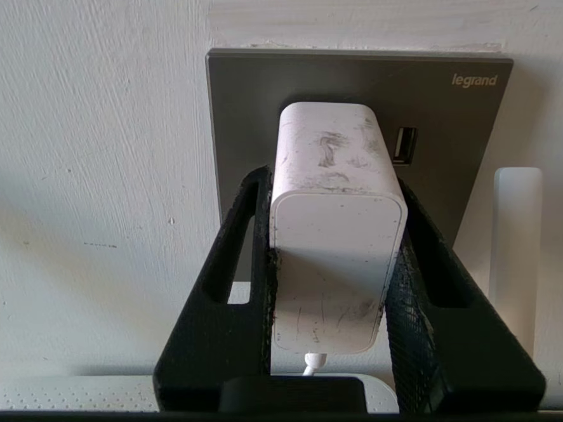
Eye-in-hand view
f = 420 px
What's the minimum gripper opening that fits around the white adapter?
(A) 0.071 m
(B) 0.031 m
(C) 0.047 m
(D) 0.109 m
B
What's the depth of the white router in this frame?
(A) 0.109 m
(B) 0.059 m
(C) 0.370 m
(D) 0.201 m
D
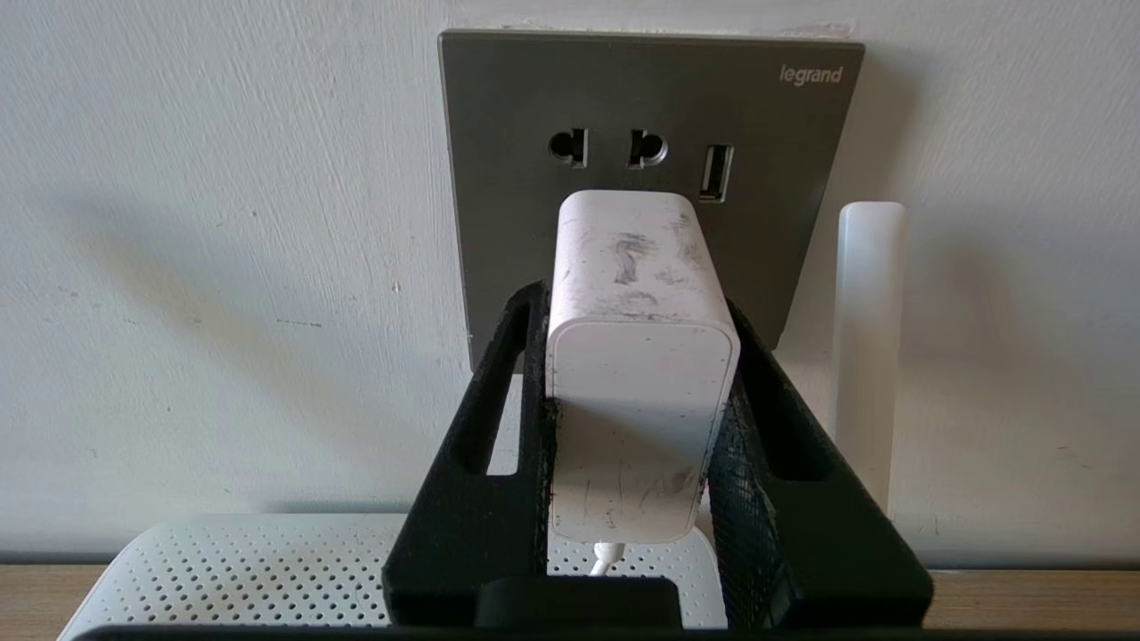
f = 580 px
What's the minimum gripper opening that fits around the adapter?
(A) 0.016 m
(B) 0.031 m
B
What's the depth of the wall socket in this frame?
(A) 0.069 m
(B) 0.127 m
B
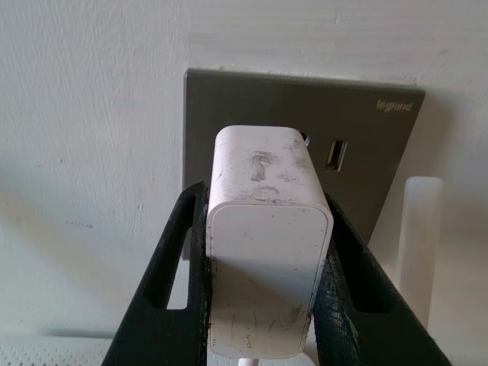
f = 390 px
What's the depth of the dark grey wall socket in this frame?
(A) 0.152 m
(B) 0.277 m
A
